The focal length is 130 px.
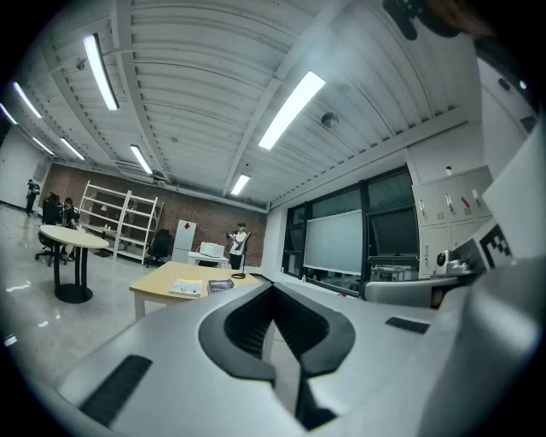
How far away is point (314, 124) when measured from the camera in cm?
158.1

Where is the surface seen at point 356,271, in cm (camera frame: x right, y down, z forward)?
(156.5, 98.4, 206.8)

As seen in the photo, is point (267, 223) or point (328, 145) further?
point (267, 223)

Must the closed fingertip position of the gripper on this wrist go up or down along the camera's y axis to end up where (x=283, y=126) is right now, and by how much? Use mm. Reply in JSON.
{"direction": "up", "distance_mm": 1187}

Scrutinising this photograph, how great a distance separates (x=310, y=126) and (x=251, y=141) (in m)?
1.040

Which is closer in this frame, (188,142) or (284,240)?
(188,142)

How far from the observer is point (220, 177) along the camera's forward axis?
3552mm

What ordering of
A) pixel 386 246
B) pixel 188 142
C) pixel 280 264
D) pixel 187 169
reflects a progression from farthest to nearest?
pixel 280 264 → pixel 187 169 → pixel 188 142 → pixel 386 246

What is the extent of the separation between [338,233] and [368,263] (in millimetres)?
911

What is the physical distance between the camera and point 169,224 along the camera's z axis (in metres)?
3.686

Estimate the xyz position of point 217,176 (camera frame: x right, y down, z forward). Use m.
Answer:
(-1.596, -1.247, 3.471)

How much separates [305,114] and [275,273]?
13.203 ft

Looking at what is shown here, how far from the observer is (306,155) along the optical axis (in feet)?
7.492

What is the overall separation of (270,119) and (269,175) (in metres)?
1.584

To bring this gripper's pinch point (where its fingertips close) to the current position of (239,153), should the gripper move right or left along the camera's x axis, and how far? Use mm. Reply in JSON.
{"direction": "left", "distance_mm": 622}

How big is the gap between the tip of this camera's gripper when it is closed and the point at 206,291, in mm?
916

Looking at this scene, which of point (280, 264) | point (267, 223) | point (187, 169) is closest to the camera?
point (187, 169)

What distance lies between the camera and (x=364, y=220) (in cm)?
204.0

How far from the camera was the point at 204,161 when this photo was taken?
280.3 centimetres

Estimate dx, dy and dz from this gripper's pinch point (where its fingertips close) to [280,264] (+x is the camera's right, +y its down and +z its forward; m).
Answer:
(0.248, 1.403, 3.930)

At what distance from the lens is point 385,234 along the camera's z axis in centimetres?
177.2

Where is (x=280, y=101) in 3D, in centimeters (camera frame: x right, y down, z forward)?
(10.1, -151.1, 130.7)

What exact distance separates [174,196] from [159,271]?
159.98 inches

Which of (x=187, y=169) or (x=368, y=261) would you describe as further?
(x=187, y=169)

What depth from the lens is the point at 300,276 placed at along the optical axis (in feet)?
10.707

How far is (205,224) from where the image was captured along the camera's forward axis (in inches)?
166.34

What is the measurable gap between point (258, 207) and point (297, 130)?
3346 millimetres
